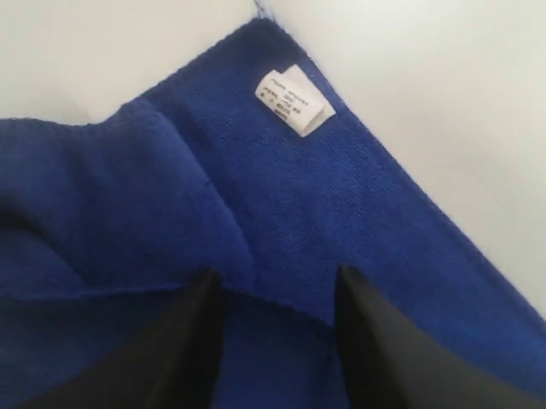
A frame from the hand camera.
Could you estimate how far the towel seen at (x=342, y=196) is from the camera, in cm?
Its depth is about 14.3 centimeters.
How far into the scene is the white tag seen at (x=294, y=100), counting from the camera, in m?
Close to 0.150 meters.
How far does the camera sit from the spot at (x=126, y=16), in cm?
That's 19.3 centimeters.
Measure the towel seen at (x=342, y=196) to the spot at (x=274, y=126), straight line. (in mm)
About 35 millimeters, straight-line.
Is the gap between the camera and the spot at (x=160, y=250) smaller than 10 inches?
Yes
